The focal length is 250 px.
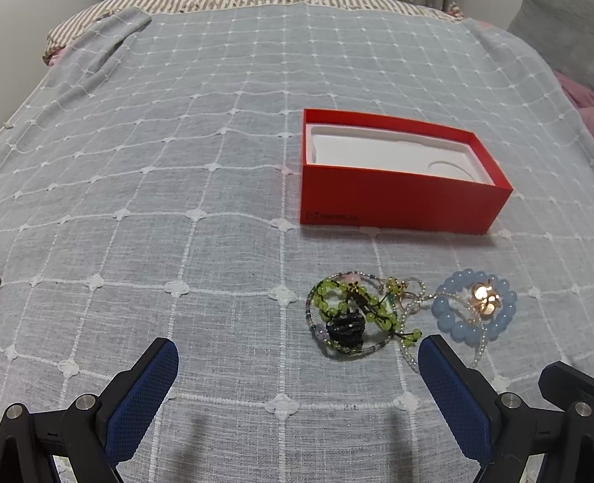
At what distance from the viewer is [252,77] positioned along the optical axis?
475 mm

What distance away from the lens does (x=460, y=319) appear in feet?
0.577

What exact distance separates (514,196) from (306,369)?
1.010 feet

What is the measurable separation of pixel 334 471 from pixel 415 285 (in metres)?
0.135

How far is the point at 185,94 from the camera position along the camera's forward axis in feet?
1.387

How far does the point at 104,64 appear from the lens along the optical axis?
528 millimetres

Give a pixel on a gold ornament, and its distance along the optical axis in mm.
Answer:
(485,297), 182 mm

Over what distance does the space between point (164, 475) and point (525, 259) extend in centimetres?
32.0

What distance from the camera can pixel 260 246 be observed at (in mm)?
212

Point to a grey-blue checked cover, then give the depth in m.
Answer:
(179, 181), 0.259 m

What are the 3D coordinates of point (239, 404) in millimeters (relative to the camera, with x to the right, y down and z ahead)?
(-31, 87, 138)

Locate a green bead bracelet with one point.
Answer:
[338, 300]

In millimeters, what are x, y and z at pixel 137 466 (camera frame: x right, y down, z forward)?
(-87, 121, 105)

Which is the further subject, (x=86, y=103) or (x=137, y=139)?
(x=86, y=103)

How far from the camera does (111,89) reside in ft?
1.591

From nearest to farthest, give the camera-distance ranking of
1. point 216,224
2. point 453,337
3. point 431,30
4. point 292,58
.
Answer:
point 453,337 → point 216,224 → point 292,58 → point 431,30

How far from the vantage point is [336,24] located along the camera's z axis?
2.080 ft

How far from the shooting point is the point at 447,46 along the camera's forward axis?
59.0 cm

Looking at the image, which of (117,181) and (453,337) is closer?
(453,337)

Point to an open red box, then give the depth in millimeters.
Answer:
(399, 197), 208 millimeters

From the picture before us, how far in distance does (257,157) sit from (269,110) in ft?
0.402

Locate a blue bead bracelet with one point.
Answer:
(478,321)
